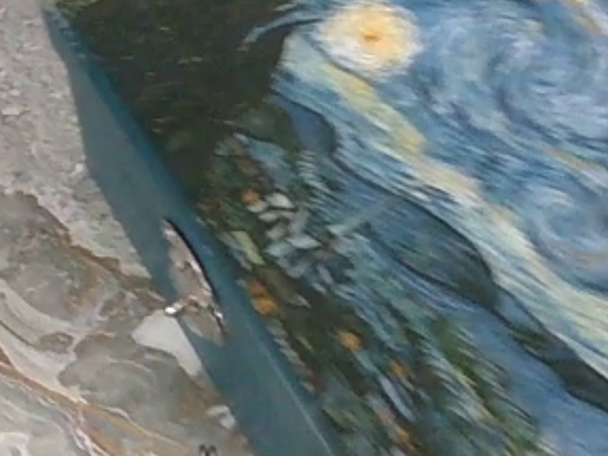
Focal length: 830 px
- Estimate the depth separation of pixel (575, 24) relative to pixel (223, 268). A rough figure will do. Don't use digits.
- Forty-one millimetres.
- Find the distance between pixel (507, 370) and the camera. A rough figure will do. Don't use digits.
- One hundred fifty-seven millimetres.
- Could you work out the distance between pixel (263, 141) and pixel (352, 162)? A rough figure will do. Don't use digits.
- Nineteen millimetres.
